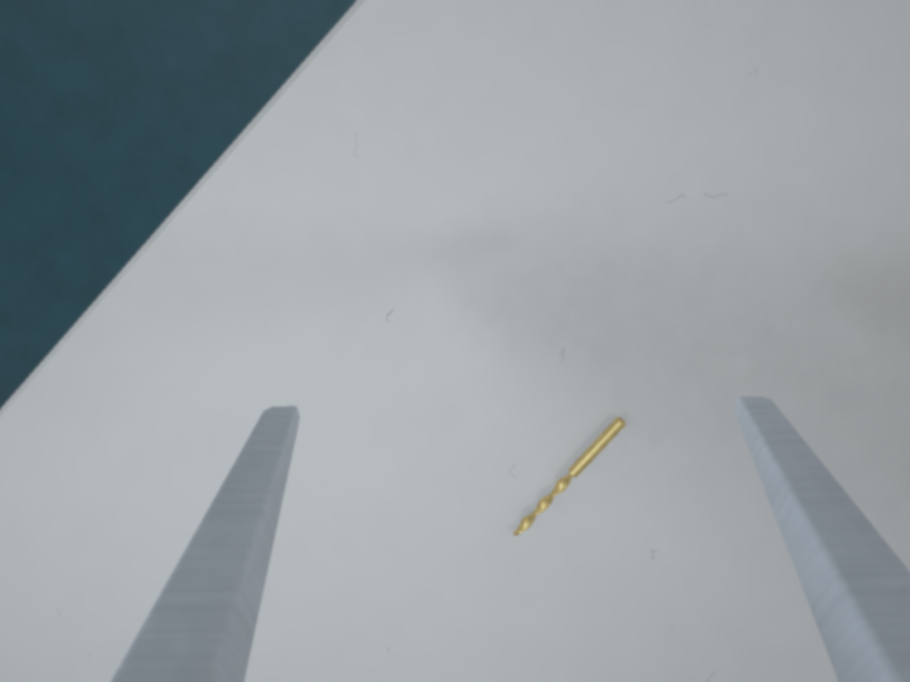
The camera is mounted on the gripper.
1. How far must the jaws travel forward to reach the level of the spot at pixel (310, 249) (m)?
~0.081m.
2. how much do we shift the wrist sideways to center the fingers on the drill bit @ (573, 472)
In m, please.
0.027m to the right.
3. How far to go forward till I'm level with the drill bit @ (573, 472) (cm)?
~4.6cm.
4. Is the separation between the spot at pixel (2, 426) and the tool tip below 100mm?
Nope.
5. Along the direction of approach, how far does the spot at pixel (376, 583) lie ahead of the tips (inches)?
~1.4in.
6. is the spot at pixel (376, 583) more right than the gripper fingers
Nope.
